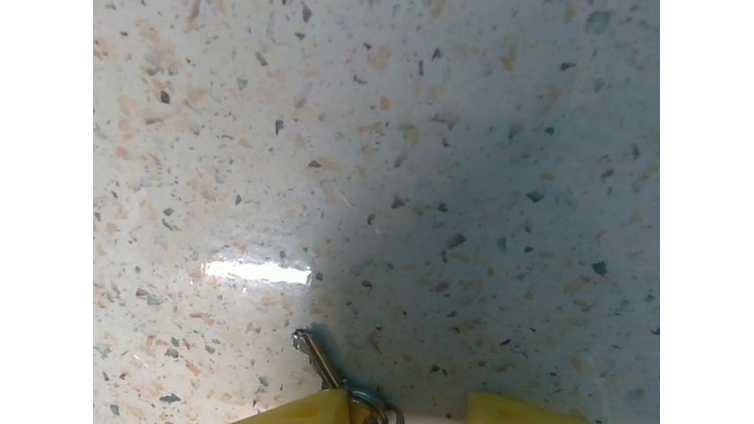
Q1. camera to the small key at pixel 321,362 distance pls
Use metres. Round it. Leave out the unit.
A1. 0.09

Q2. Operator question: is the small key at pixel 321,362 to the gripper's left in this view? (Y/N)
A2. Y

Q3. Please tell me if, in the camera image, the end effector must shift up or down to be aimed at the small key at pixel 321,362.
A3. up

